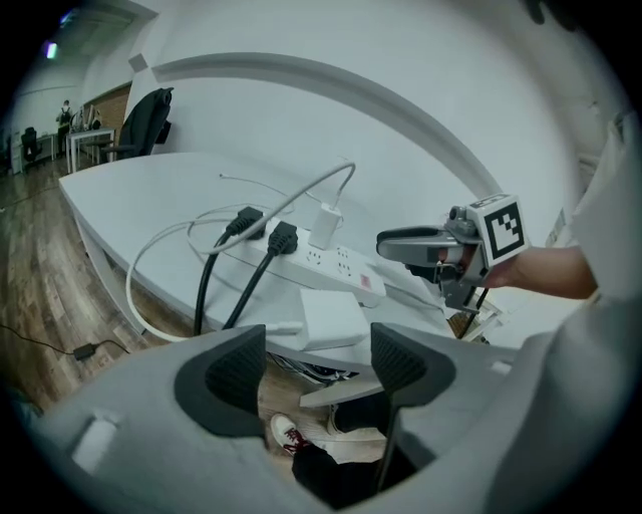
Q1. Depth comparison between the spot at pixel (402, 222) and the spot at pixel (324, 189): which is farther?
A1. The spot at pixel (402, 222)

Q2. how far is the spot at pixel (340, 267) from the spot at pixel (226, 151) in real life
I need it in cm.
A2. 144.7 cm

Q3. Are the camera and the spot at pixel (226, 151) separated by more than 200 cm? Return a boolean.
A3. False

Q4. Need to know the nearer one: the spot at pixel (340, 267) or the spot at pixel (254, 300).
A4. The spot at pixel (254, 300)

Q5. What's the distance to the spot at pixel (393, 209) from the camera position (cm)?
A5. 106.8 cm

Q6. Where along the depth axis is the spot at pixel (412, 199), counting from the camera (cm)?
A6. 100.5 cm

